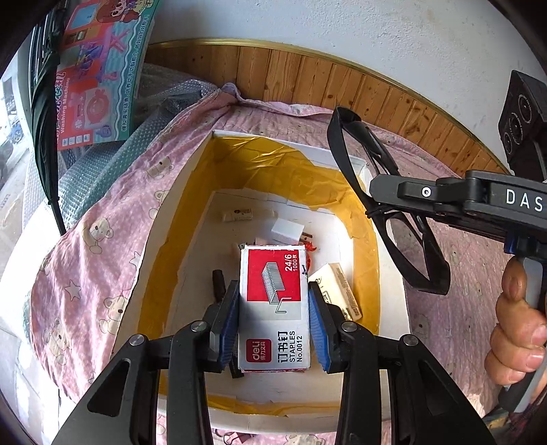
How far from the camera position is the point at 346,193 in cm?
31.8

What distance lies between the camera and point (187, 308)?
0.763ft

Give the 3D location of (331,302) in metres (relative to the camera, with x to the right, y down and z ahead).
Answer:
(0.066, 0.079, 0.224)

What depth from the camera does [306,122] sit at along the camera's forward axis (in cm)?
54.9

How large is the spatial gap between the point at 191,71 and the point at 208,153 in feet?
1.698

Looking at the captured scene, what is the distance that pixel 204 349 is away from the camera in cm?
6.9

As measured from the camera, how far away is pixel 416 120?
49.5 centimetres

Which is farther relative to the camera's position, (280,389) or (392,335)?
(280,389)

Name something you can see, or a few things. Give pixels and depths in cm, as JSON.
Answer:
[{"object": "white container", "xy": [163, 219], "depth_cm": 17.9}]

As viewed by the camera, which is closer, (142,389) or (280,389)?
(142,389)

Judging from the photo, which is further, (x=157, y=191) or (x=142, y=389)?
(x=157, y=191)

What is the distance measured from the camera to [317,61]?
0.443 meters

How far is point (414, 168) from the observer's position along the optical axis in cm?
55.9

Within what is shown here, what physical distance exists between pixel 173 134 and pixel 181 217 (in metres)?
0.327

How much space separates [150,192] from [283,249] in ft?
0.942

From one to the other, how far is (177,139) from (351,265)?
452 millimetres

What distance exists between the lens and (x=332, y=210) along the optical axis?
13.88 inches

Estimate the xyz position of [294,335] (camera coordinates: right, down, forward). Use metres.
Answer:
(0.011, 0.054, 0.100)
